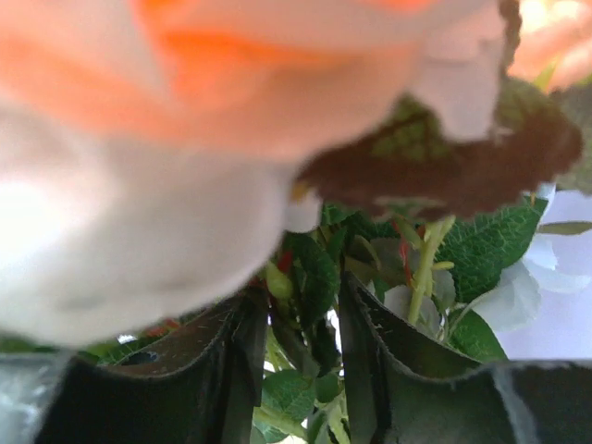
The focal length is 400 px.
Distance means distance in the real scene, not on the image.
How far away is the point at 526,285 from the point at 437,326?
34mm

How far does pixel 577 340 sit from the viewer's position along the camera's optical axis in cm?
31.0

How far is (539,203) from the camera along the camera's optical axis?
0.118 m

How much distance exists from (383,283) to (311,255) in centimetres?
3.0

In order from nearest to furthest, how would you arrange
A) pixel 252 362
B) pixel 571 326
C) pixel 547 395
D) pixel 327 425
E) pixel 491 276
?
pixel 547 395 → pixel 252 362 → pixel 491 276 → pixel 327 425 → pixel 571 326

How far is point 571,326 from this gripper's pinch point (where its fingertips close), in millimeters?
278

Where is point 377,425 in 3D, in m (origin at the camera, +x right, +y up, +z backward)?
(0.016, -0.039, -0.074)

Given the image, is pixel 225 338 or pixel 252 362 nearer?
pixel 225 338

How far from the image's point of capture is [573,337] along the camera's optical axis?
1.021 feet

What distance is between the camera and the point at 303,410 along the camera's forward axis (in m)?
0.186

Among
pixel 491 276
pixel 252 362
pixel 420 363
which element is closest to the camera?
pixel 420 363

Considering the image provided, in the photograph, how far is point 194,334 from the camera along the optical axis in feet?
0.287

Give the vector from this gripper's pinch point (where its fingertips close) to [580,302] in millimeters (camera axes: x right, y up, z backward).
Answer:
(217, -41, -147)

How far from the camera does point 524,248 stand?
125mm

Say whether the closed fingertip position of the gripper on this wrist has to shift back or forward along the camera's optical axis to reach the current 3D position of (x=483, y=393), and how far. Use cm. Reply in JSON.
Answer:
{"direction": "back", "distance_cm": 11.2}

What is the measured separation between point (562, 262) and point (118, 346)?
12.05 inches

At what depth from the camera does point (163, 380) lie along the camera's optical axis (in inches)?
1.85

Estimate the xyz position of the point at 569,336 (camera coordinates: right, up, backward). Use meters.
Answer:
(0.223, -0.093, -0.313)

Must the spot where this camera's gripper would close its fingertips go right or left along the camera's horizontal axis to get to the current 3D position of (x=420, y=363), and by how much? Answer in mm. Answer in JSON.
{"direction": "right", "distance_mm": 20}

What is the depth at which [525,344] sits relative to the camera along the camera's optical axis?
0.341m

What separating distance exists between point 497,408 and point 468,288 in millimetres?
113

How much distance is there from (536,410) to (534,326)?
1.175 feet

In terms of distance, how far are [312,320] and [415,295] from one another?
3.7cm

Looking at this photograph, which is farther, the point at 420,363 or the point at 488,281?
the point at 488,281

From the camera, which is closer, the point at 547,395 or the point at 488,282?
the point at 547,395

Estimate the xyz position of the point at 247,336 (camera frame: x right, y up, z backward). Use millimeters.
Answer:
(-12, -29, -103)

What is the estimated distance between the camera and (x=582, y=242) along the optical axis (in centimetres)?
27.7
